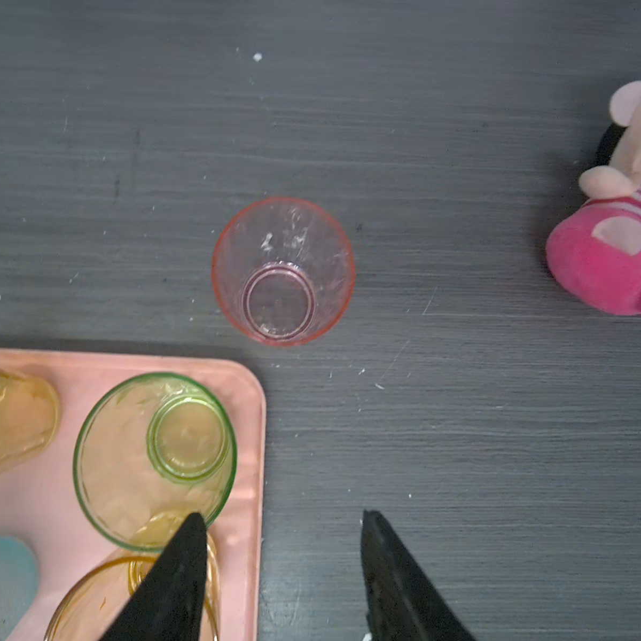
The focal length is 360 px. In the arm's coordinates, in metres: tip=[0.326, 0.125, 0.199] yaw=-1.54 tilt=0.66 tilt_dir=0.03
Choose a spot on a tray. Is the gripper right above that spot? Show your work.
Tray: pixel (25, 503)
Spot straight below the gripper: (282, 442)
Offset right in the picture ≈ -0.189 m
Offset up in the picture ≈ -0.037 m
Picture right, in the arm's axes = (cos(yaw), sin(yaw)) = (cos(-1.54), sin(-1.54)) = (0.031, -1.000)
Picture up, in the arm's axes = (-sin(yaw), cos(yaw)) = (1.000, 0.031)
Move = offset right · picture right + offset up · picture up = -0.189 · (0.031, -1.000) + (-0.037) · (1.000, 0.031) = (-0.043, 0.188) m
Goal = tip + move = (0.326, 0.125) + (-0.043, 0.188) = (0.283, 0.313) m
Distance to move = √((-0.043)² + 0.188²) = 0.193 m
Lined up (within 0.02 m)? 0.193 ≥ 0.02, so no
